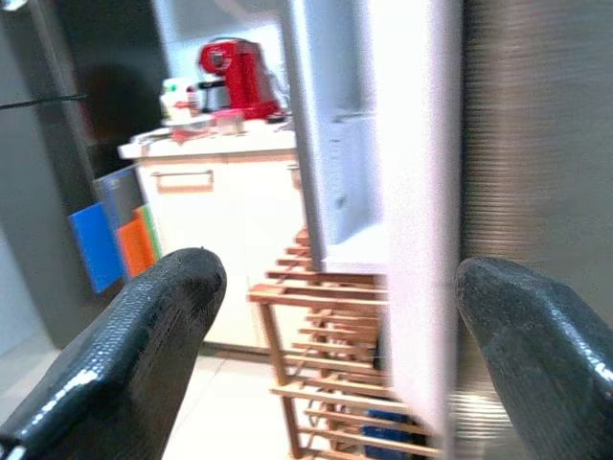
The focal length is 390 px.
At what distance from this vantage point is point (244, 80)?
122.3cm

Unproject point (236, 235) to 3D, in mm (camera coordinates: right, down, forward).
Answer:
(-204, 16, 1079)

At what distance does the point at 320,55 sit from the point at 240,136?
47.9cm

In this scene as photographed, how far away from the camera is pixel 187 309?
0.080 meters

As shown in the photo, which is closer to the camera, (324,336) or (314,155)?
(314,155)

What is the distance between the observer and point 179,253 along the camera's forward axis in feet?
0.296

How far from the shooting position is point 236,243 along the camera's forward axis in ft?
3.578

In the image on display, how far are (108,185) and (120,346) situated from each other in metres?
1.120

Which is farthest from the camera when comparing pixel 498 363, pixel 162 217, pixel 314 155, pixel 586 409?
pixel 162 217

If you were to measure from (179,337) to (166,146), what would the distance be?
1.038 metres

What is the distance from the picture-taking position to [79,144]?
107.7cm

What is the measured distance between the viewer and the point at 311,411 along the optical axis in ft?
2.887

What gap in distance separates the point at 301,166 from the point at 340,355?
432mm

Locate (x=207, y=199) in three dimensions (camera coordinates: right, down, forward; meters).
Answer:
(-0.278, -0.080, 1.058)

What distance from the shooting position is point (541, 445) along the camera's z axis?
0.227 ft

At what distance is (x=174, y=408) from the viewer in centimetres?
7.7

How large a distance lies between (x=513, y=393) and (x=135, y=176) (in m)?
1.188

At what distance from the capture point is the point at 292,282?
0.637m

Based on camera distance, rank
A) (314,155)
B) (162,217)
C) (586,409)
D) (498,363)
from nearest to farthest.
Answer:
1. (586,409)
2. (498,363)
3. (314,155)
4. (162,217)

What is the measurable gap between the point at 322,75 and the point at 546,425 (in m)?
0.512

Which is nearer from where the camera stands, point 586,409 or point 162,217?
point 586,409

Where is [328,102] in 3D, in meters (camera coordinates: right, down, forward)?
(0.025, -0.176, 0.538)

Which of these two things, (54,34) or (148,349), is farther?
(54,34)
